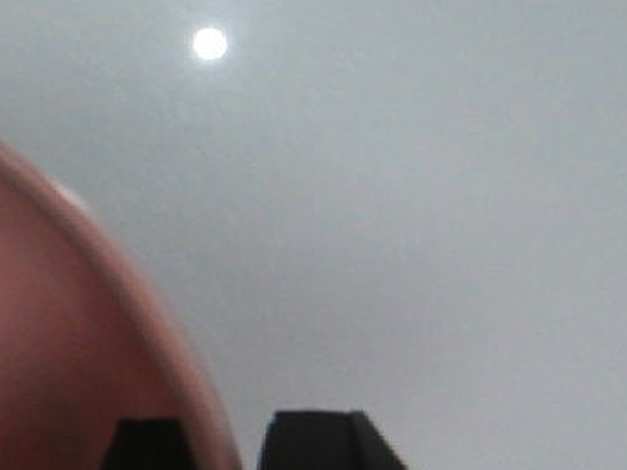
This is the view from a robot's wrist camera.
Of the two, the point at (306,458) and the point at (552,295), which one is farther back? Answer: the point at (552,295)
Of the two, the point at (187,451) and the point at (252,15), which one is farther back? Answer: the point at (252,15)
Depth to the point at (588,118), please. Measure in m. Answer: 0.318 m
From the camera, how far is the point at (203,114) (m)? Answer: 0.313 m
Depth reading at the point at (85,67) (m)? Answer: 0.317 m
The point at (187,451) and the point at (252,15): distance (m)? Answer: 0.242 m
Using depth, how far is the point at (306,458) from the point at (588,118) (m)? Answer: 0.241 m
